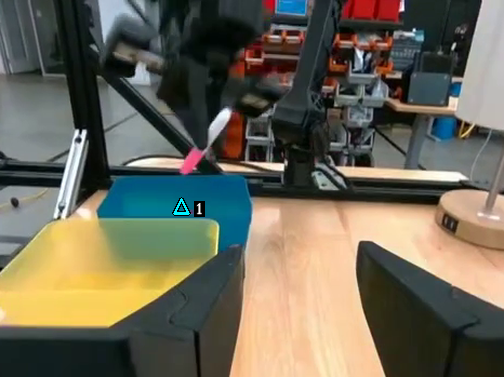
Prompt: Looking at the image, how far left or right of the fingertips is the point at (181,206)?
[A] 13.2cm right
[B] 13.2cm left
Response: [B]

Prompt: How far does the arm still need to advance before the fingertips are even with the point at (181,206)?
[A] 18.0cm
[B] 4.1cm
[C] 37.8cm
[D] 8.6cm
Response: [C]

